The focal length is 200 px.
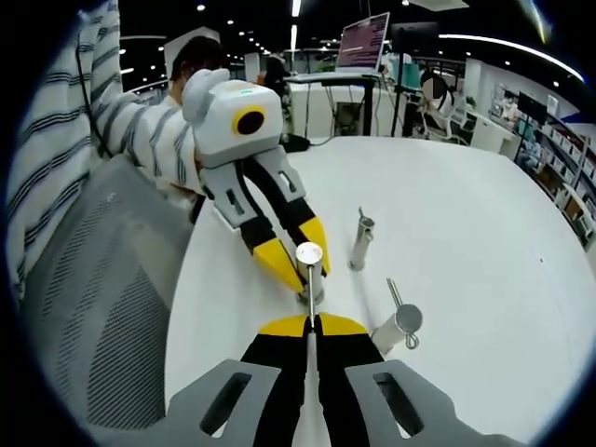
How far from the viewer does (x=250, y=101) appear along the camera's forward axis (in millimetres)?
116

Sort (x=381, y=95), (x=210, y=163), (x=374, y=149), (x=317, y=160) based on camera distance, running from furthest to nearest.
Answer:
(x=381, y=95)
(x=374, y=149)
(x=317, y=160)
(x=210, y=163)

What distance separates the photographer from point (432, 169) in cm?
35.6

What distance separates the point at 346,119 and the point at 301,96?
56.6cm

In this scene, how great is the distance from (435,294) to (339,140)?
16.41 inches

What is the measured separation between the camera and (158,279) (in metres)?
0.188

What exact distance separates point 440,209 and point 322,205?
19.2cm

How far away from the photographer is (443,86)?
1226 mm

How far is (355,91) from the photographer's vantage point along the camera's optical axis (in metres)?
1.551

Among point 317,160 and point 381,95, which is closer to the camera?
point 317,160

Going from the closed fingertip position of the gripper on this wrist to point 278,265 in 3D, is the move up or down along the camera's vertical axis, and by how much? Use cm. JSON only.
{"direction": "up", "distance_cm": 3.4}

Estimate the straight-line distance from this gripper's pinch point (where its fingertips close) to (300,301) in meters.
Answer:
0.054

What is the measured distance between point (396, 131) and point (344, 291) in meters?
2.138

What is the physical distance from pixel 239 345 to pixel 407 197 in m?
0.301

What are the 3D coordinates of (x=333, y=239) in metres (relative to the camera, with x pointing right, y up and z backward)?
(0.031, -0.015, -0.231)

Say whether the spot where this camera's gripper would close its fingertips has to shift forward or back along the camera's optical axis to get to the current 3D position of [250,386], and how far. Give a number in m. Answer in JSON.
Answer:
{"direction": "back", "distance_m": 0.081}

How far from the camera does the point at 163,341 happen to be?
0.512 ft

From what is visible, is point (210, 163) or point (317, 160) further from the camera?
point (317, 160)

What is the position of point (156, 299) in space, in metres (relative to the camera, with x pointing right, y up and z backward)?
(-0.182, -0.087, -0.176)

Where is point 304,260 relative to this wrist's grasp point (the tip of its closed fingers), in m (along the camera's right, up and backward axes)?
(-0.006, 0.039, -0.008)

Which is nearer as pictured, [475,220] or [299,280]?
[299,280]

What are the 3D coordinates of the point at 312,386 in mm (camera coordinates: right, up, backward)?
(4, -127, -120)

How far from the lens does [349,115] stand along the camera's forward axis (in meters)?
1.847

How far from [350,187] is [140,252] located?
0.318 metres

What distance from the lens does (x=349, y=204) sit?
27.6cm

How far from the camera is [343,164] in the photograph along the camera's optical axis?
0.364 metres

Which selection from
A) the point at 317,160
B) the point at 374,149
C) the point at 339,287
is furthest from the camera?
the point at 374,149
